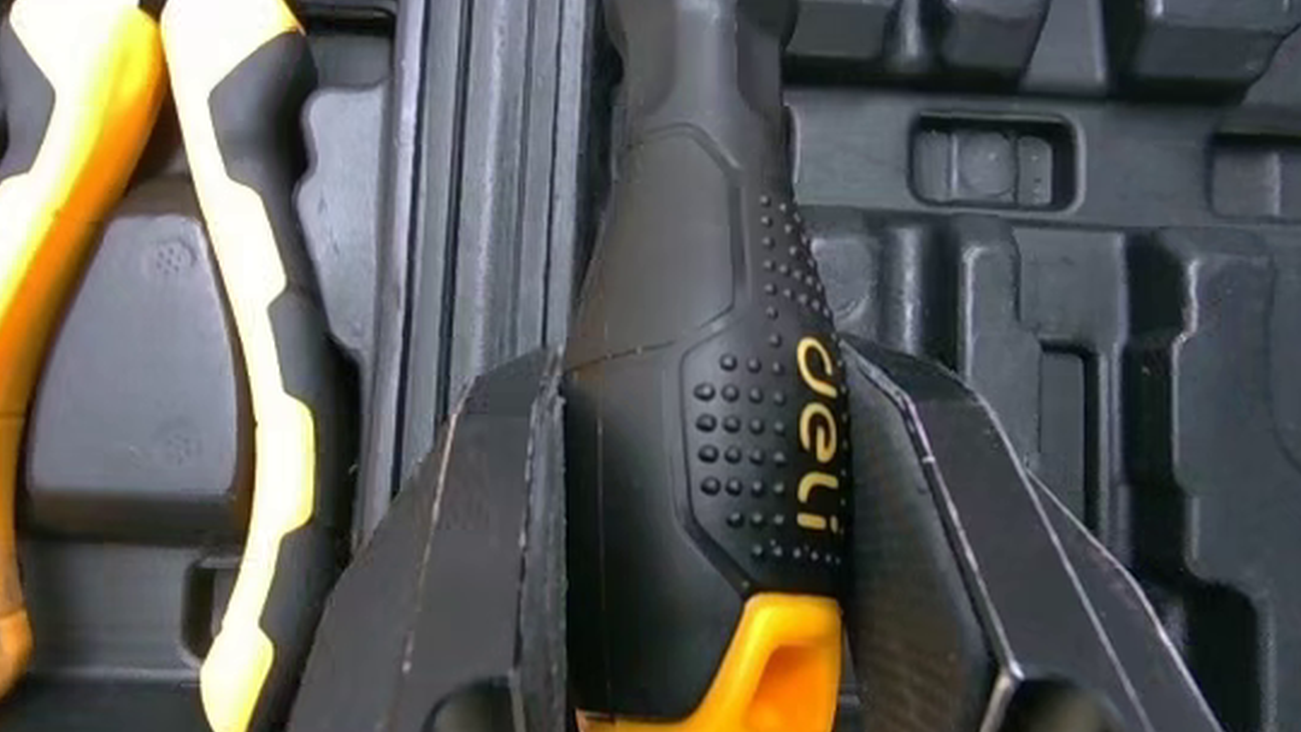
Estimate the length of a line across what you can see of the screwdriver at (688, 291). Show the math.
Actual size ≈ 2.3 cm
Edge pixels: (579, 293), (823, 289)
Size in pixels = sqrt((823 - 579)^2 + (293 - 289)^2) = 244 px
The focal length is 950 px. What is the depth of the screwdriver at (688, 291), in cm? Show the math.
Distance = focal length * actual size / size in pixels = 950 * 2.3 / 244 = 9.0 cm
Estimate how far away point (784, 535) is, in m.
0.08
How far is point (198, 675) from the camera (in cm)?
12.3
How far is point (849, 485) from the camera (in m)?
0.08
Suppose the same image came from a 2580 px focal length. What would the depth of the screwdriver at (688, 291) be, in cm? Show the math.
Distance = focal length * actual size / size in pixels = 2580 * 2.3 / 244 = 24.3 cm
